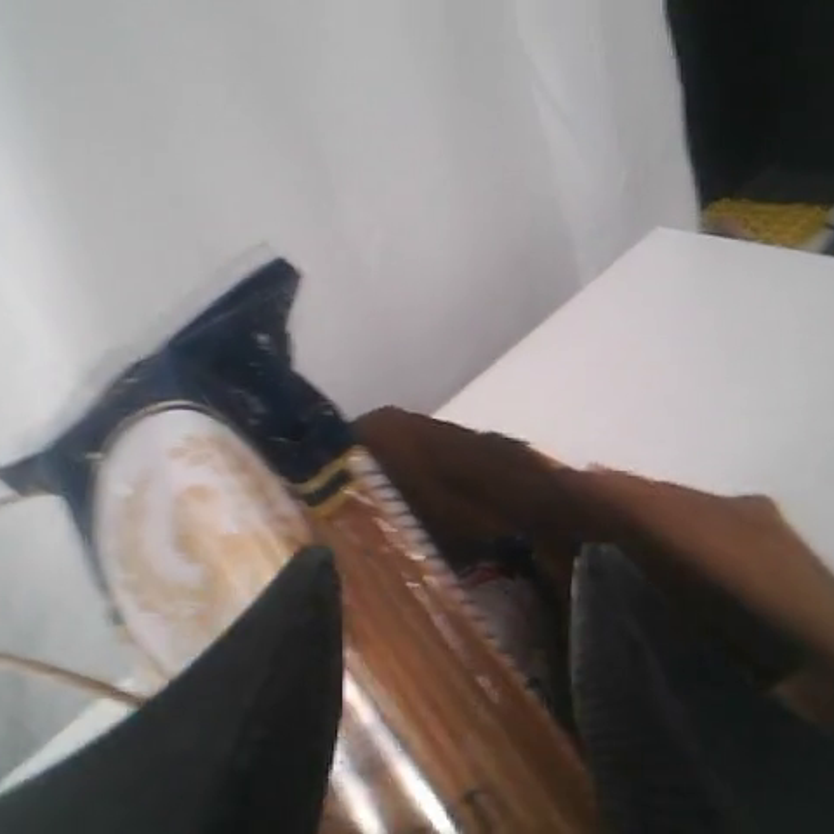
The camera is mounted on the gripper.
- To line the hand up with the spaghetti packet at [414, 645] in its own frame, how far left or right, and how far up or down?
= left: 8 mm / down: 42 mm
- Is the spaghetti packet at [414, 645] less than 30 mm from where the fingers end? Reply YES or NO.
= NO
